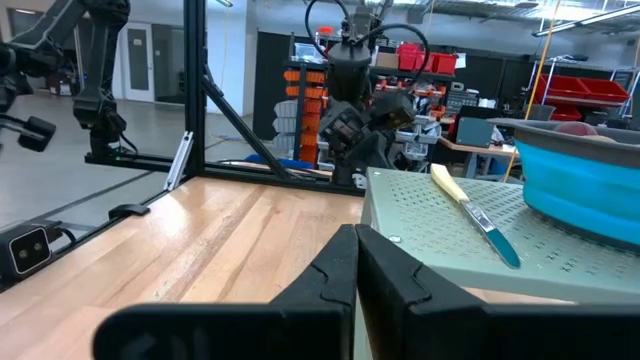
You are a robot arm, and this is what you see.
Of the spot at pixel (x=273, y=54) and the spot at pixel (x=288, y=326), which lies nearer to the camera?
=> The spot at pixel (x=288, y=326)
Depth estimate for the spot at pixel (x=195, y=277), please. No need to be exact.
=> 41 cm
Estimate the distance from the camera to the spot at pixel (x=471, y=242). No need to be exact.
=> 24 cm
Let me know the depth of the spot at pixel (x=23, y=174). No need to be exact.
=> 276 cm
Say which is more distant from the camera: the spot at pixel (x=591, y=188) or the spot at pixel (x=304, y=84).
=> The spot at pixel (x=304, y=84)
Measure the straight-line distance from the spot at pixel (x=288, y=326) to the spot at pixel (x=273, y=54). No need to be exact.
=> 397 cm
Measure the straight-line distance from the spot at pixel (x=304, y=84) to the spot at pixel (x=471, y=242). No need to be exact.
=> 247 cm
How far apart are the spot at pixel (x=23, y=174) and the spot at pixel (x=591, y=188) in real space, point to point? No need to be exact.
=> 377 cm
